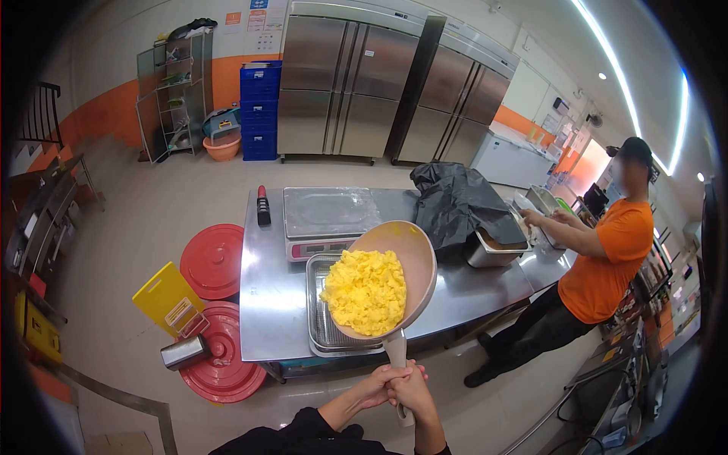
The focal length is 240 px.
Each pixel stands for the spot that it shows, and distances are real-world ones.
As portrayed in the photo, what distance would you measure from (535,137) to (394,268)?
203.72 inches

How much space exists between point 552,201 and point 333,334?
1.90m

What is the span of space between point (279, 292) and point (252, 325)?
13.2 centimetres

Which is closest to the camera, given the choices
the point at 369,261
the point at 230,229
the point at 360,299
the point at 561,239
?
the point at 360,299

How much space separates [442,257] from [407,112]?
6.447 feet

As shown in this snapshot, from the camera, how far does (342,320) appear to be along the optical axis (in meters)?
0.54

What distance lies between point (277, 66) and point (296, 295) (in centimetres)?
218.2

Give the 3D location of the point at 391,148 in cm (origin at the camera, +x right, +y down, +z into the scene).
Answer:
(31.9, -102.9, 261.2)

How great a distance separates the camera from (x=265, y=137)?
88.07 inches

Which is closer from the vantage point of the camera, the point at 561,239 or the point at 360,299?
the point at 360,299

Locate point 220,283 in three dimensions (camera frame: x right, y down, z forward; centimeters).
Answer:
(-75.7, 25.4, 105.3)

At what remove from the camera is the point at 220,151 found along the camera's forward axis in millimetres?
2222

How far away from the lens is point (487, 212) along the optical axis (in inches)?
37.28

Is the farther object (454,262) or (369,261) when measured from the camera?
(454,262)

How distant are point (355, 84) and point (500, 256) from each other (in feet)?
6.59

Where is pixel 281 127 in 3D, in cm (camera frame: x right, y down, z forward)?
(-84.7, -111.3, 213.2)

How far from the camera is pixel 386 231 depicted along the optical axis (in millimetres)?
618

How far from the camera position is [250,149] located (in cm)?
229.7

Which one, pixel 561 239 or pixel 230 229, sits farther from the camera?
pixel 230 229

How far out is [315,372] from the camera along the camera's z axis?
44.64 inches

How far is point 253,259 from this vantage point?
0.70m

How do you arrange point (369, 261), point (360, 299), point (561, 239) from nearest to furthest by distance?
1. point (360, 299)
2. point (369, 261)
3. point (561, 239)

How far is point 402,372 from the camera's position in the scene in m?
0.34
